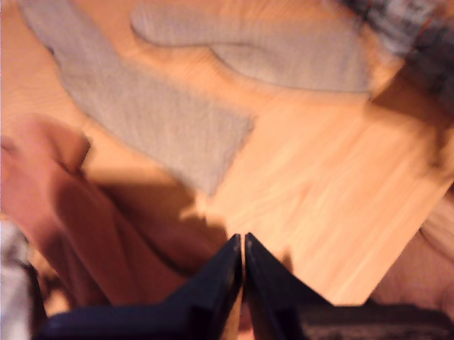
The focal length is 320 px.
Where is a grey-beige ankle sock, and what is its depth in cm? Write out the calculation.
Position in the image: (194, 134)
Edge pixels: (32, 29), (232, 160)
Size in the image = sqrt((232 - 32)**2 + (160 - 29)**2) = 239 px
Actual size ~ 21.5 cm
Depth = focal length * actual size / size in the image = 320 * 21.5 / 239 = 28.8 cm
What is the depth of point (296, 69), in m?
0.327
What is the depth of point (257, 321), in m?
0.102
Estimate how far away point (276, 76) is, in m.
0.321
